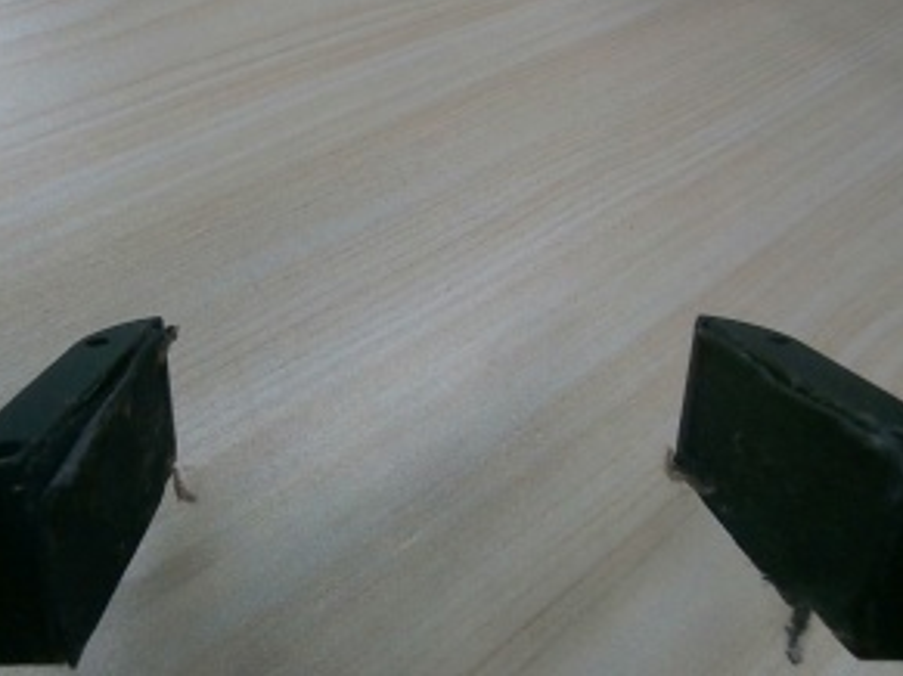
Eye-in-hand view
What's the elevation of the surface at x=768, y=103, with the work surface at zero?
~0.0cm

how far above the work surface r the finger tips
~2.4cm

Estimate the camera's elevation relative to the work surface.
~12.3cm

